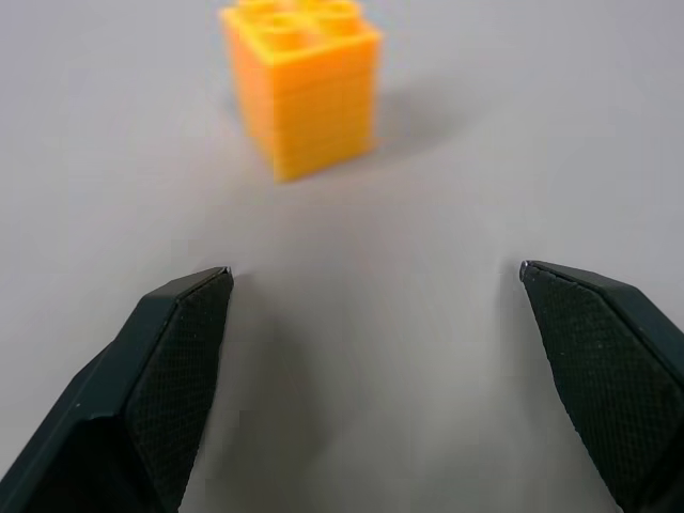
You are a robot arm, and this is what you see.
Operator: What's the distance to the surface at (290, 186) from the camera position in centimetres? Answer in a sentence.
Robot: It's about 12.8 cm away.
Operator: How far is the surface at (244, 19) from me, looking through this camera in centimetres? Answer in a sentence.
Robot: I'd say 11.0 cm.
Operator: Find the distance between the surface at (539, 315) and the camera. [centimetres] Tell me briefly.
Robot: 9.1 cm from the camera.
